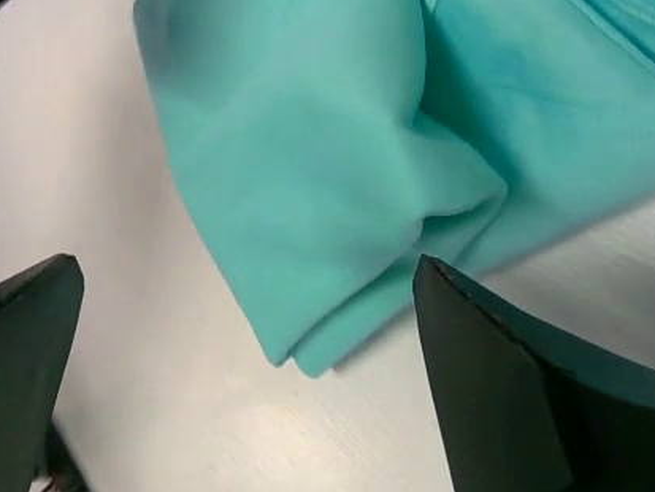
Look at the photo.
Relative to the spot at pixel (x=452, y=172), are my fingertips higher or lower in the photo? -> The fingertips are lower in the photo.
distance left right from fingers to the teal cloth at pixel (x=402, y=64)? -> Should be 0.047 m right.
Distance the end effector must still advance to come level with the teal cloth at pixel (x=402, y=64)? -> 0.079 m forward.
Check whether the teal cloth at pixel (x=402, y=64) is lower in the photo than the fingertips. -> No.
